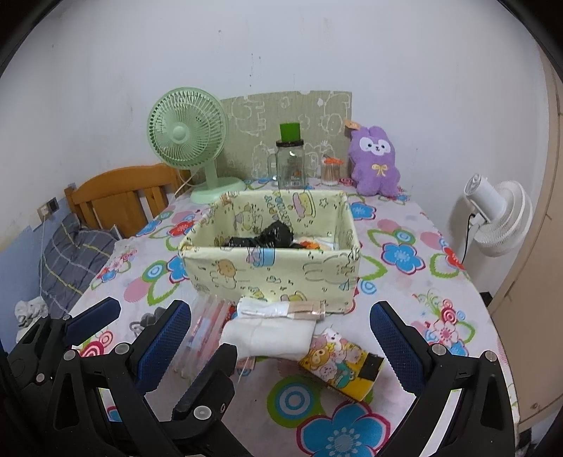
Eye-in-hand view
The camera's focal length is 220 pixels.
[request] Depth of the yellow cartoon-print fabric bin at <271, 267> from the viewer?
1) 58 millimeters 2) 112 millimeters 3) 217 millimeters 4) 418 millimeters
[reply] 3
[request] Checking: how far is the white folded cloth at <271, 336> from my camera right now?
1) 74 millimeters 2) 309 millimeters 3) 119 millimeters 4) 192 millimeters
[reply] 4
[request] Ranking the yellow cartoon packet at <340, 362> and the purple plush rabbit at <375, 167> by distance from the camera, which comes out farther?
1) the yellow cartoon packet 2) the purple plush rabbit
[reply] 2
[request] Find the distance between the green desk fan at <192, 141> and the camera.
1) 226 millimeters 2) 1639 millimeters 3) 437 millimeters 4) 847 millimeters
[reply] 3
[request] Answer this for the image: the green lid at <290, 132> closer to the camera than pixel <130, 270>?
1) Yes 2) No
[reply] 2
